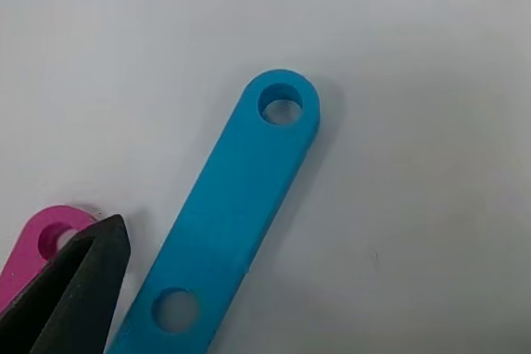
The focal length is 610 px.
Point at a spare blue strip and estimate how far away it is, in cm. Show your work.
Location: (215, 260)
Edges: (135, 299), (212, 339)
Size in pixels = sqrt((212 - 135)^2 + (339 - 299)^2) = 87 px
Actual size ≈ 1.9 cm
Depth = focal length * actual size / size in pixels = 610 * 1.9 / 87 = 13.3 cm
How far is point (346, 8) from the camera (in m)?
0.149
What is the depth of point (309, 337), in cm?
13.4
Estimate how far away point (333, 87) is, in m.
0.146
